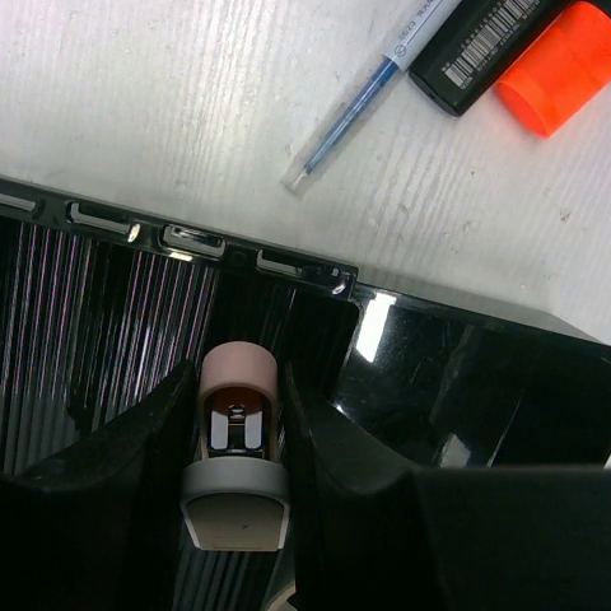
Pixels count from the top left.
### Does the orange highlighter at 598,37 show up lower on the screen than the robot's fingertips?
no

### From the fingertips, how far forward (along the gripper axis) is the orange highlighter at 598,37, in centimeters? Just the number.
8.2

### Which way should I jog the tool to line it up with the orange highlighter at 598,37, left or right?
right

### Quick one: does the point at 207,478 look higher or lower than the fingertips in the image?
lower

